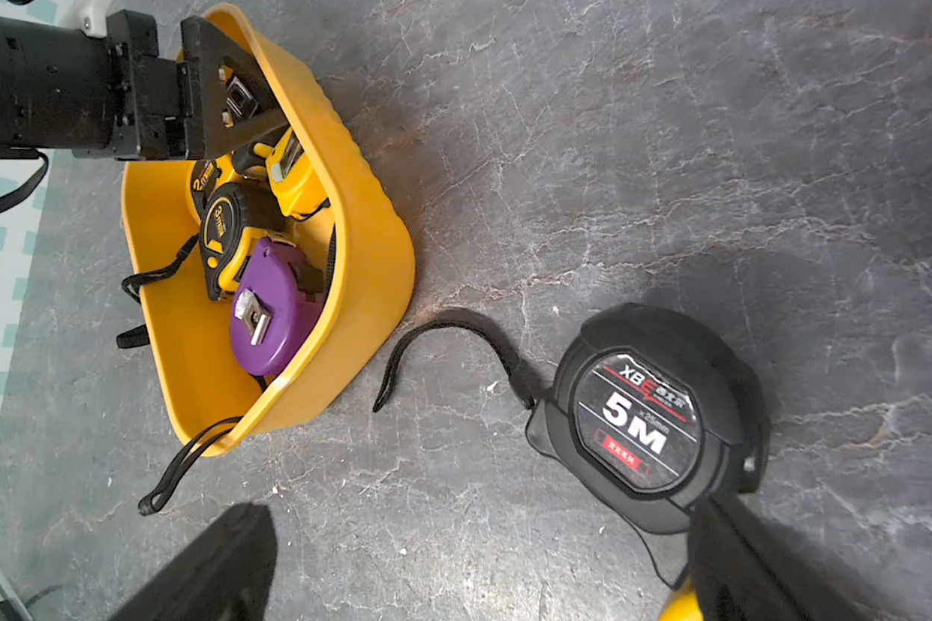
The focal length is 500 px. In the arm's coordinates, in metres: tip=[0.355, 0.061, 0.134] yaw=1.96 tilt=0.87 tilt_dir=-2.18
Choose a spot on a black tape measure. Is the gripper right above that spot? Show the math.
Black tape measure: at (648, 416)
Spot straight below the gripper: (624, 476)
Offset right in the picture ≈ 0.009 m
Offset up in the picture ≈ 0.018 m
Picture right, in the arm's axes = (cos(yaw), sin(yaw)) = (cos(1.96), sin(1.96)) = (-0.379, 0.925)
Picture up, in the arm's axes = (-sin(yaw), cos(yaw)) = (-0.925, -0.379)
Move = offset right × picture right + offset up × picture up = 0.009 × (-0.379, 0.925) + 0.018 × (-0.925, -0.379) = (-0.020, 0.002) m
Goal = tip + move = (0.355, 0.061) + (-0.020, 0.002) = (0.335, 0.063) m
Distance to move = √((-0.020)² + 0.002²) = 0.02010 m
Lined up (within 0.02 m)? 0.02010 ≥ 0.02, so no
